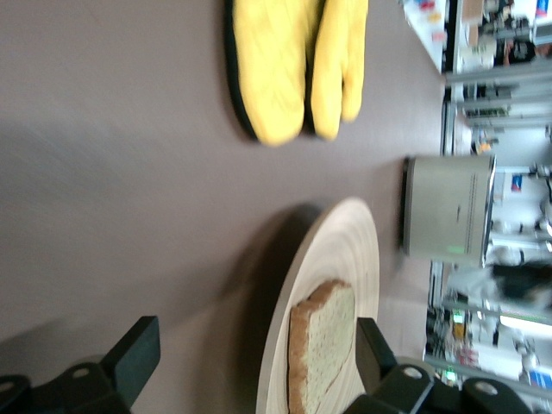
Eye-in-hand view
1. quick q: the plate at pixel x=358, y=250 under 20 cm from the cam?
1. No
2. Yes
1
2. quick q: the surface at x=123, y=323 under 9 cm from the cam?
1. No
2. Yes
1
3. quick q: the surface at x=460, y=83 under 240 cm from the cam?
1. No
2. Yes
2
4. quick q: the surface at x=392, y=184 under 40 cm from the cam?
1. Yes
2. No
2
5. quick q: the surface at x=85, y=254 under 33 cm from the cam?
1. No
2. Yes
2
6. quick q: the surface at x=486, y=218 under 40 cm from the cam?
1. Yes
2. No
2
